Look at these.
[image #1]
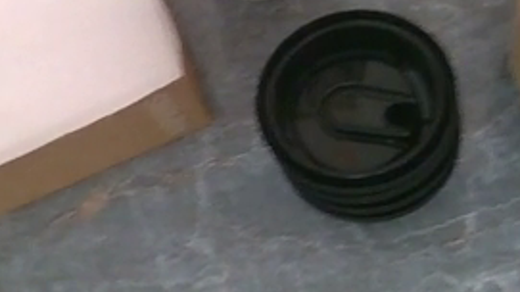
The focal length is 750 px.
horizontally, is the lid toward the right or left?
right
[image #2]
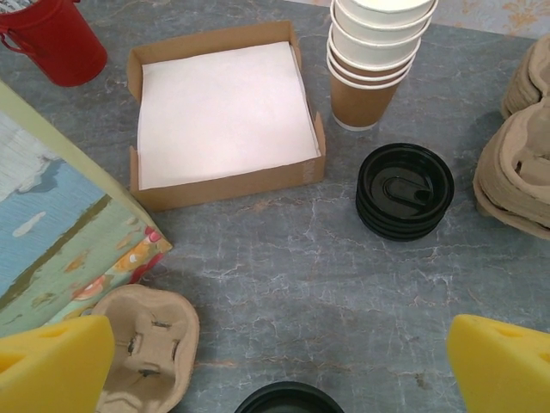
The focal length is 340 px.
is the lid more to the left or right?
right
